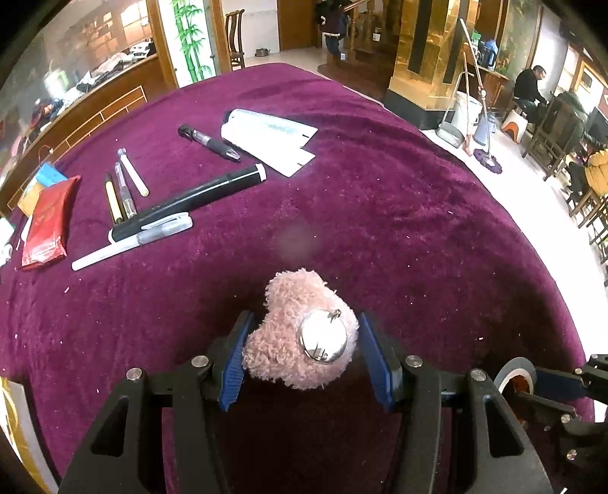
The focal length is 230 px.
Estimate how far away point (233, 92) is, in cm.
29.4
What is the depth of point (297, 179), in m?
0.182
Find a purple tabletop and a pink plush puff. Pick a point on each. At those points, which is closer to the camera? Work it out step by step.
Purple tabletop: at (399, 212), depth ≈ 16.4 cm
Pink plush puff: at (300, 335), depth ≈ 9.5 cm
Comparison: 9.5 < 16.4
Closer: pink plush puff
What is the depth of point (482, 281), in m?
0.133
